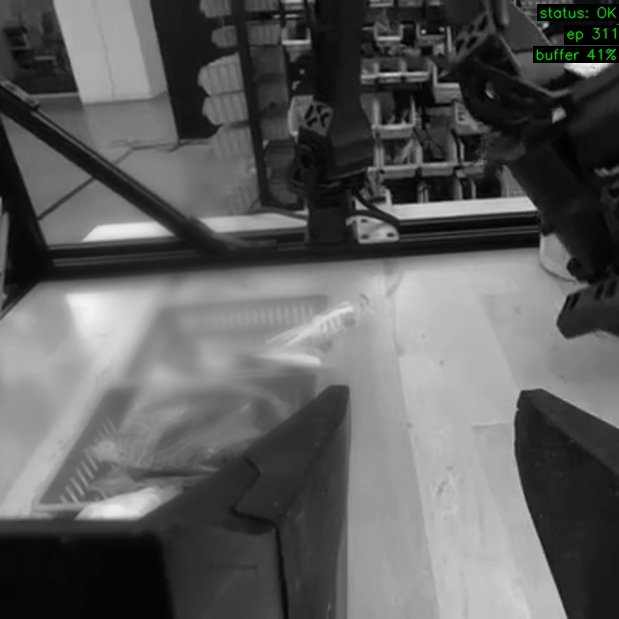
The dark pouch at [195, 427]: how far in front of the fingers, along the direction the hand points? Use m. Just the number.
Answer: 0.189
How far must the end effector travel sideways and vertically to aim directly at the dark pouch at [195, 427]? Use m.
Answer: left: 0.118, down: 0.122
